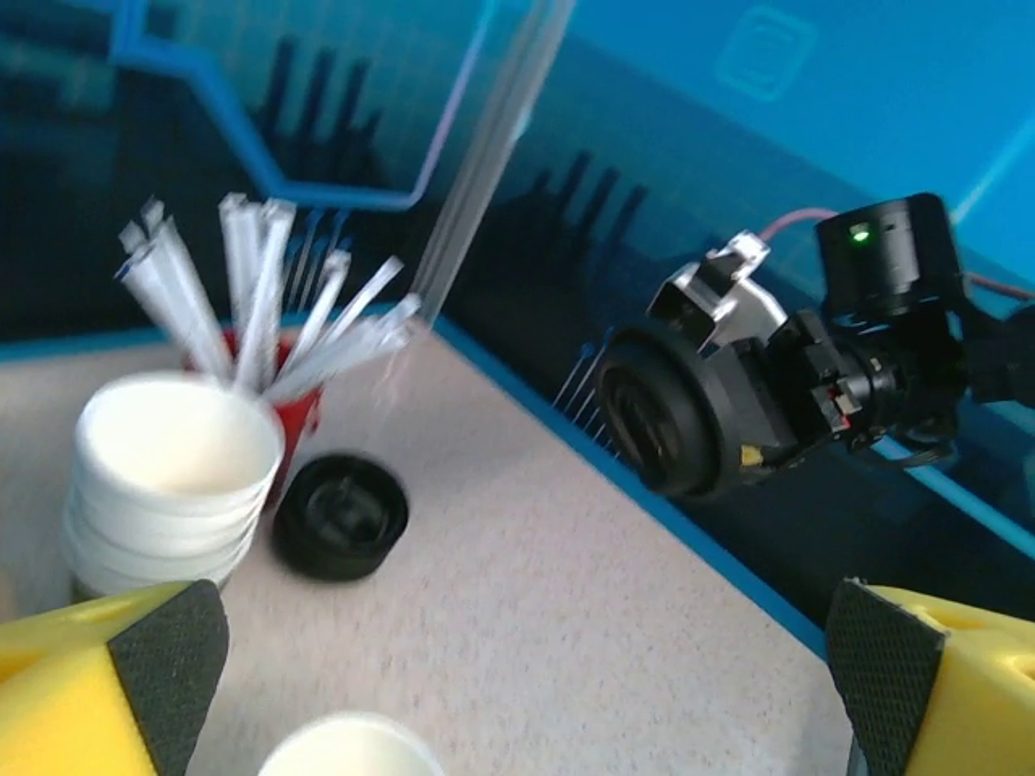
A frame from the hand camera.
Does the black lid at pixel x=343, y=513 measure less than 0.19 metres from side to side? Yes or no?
Yes
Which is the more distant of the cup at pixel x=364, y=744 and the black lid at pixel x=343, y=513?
The black lid
